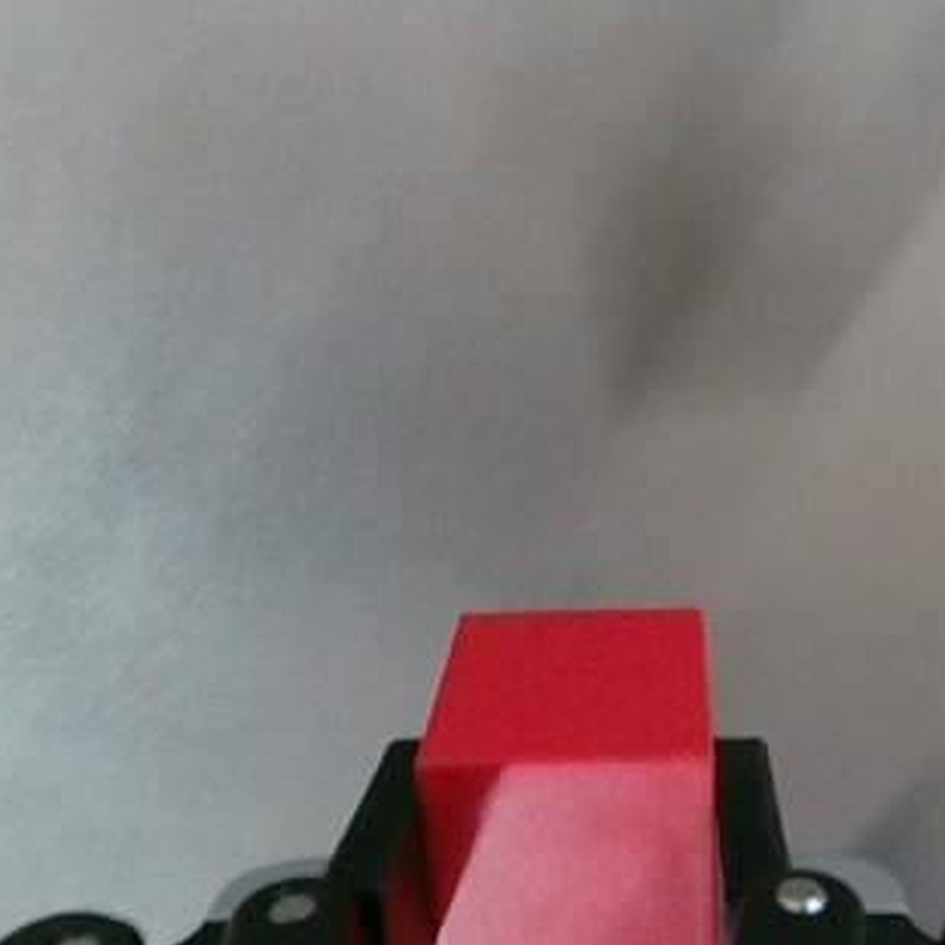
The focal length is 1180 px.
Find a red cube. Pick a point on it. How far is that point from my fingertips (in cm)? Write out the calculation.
Where the fingertips would meet: pixel (575, 800), depth ~ 16.4 cm
Red cube: pixel (568, 745), depth ~ 14.2 cm
Ahead = object depth - fingertip depth = 14.2 - 16.4 = -2.2 cm
Right of the fingertips ~ 0.1 cm
Down from the fingertips ~ -1.5 cm
Straight-line distance = sqrt(ahead**2 + right**2 + down**2) = sqrt((-2.2)**2 + 0.1**2 + (-1.5)**2) = 2.7 cm
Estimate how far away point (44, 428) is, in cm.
21.5
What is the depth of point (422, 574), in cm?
23.7
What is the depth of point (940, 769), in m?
0.276
